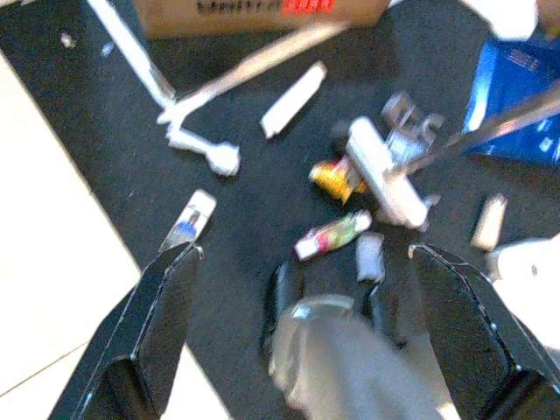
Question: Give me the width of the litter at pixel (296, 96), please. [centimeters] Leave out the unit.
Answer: 4.3

